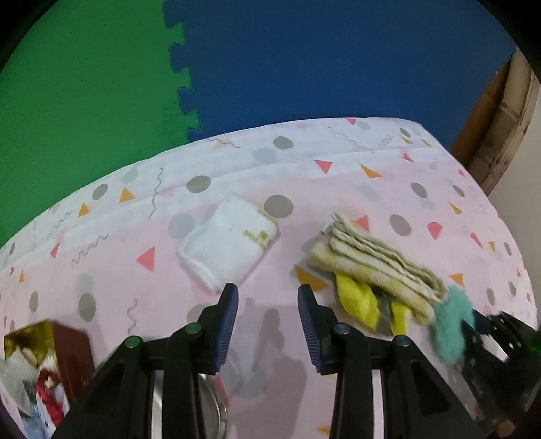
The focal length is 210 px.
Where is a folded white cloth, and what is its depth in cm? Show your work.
Pixel: (230, 243)
Edge pixels: (196, 277), (261, 209)
Size in pixels = sqrt((261 - 196)^2 + (277 - 209)^2) = 94 px
True size ≈ 8.3 cm
Distance = focal length * true size / size in pixels = 210 * 8.3 / 94 = 18.5 cm
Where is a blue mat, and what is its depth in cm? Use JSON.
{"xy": [321, 61], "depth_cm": 24.8}
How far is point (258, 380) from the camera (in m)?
0.132
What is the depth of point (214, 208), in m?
0.222
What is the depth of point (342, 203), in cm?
22.9
